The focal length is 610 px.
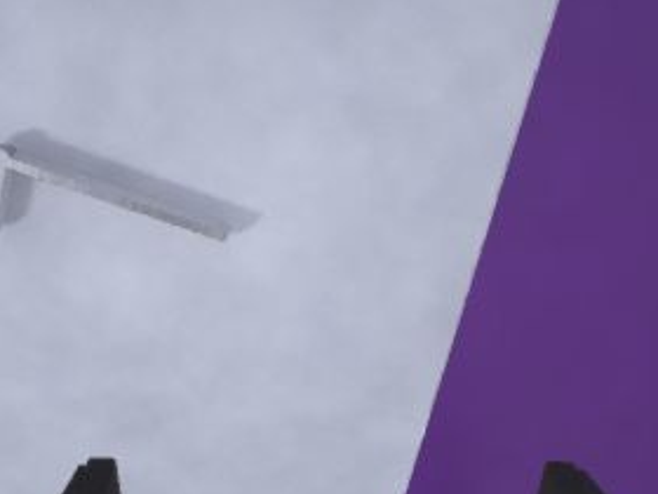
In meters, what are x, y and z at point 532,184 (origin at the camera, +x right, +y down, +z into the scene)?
(0.336, -0.104, 1.071)

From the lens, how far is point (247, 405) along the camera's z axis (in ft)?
0.82

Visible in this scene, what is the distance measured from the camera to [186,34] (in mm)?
184

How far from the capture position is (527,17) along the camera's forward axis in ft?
0.64

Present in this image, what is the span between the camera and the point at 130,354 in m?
0.23

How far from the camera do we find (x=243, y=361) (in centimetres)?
24.0

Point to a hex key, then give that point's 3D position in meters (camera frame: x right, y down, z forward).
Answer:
(85, 187), at (-0.082, -0.020, 0.195)

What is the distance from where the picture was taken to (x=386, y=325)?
0.24m

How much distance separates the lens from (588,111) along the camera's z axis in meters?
1.02

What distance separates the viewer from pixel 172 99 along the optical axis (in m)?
0.19
